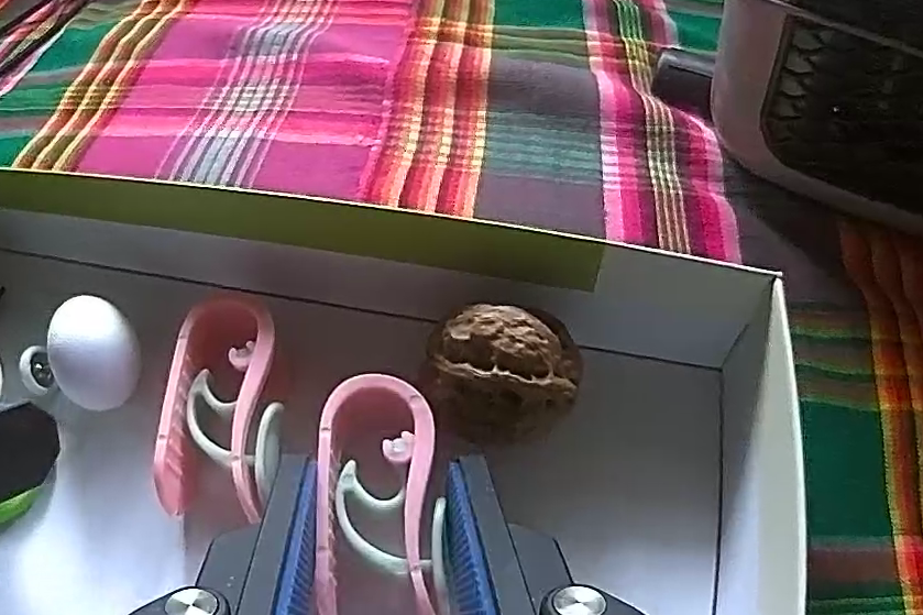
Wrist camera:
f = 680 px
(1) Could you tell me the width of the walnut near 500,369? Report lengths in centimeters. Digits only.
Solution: 2.9
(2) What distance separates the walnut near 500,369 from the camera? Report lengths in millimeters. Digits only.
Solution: 122
